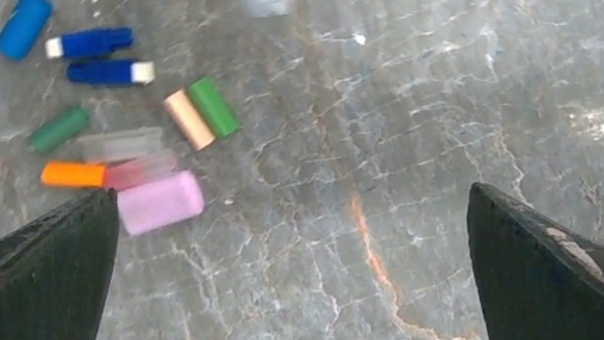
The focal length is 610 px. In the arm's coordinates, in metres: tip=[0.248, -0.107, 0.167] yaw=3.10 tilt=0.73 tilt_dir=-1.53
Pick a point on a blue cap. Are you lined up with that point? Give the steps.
Blue cap: at (31, 10)
Going straight down, the gripper lands at: (315, 112)
Gap right in the picture ≈ -0.135 m
Gap up in the picture ≈ 0.051 m
Picture right, in the arm's axes = (cos(yaw), sin(yaw)) = (cos(3.10), sin(3.10)) = (-0.999, 0.042)
Picture up, in the arm's axes = (-sin(yaw), cos(yaw)) = (-0.042, -0.999)
Move = gap right * picture right + gap up * picture up = -0.135 * (-0.999, 0.042) + 0.051 * (-0.042, -0.999) = (0.133, -0.057) m
New position = tip + move = (0.248, -0.107) + (0.133, -0.057) = (0.381, -0.164) m
Length of the move = sqrt(0.133^2 + (-0.057)^2) = 0.145 m
Lined up (within 0.02 m)? 0.145 >= 0.02, so no
